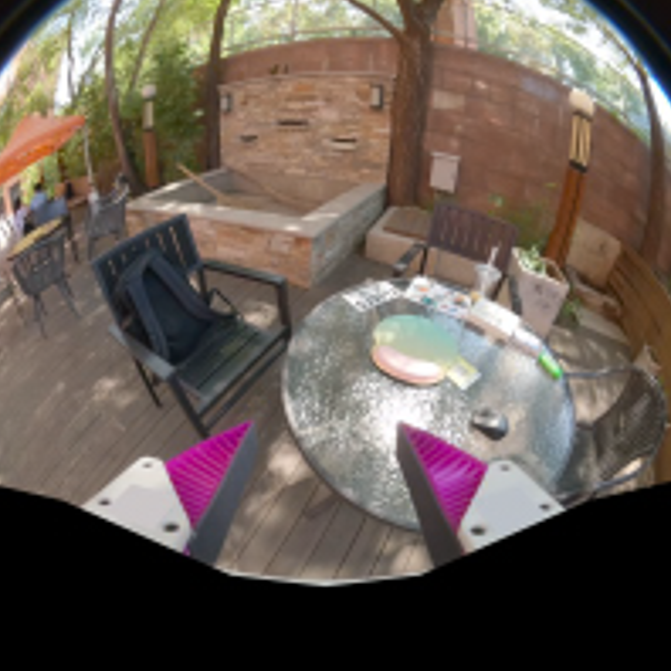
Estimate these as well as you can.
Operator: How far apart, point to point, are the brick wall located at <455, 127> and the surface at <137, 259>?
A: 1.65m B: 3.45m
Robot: B
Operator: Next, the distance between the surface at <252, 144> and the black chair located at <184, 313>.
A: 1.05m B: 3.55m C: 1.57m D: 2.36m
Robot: B
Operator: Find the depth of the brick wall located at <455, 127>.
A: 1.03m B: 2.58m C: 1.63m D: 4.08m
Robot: B
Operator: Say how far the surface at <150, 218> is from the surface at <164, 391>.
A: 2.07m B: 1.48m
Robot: A
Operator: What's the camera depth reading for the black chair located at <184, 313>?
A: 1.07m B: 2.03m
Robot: A
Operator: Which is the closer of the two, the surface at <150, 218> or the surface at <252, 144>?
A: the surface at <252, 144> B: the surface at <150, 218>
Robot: B
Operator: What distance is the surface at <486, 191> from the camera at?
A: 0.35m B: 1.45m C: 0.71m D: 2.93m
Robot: D
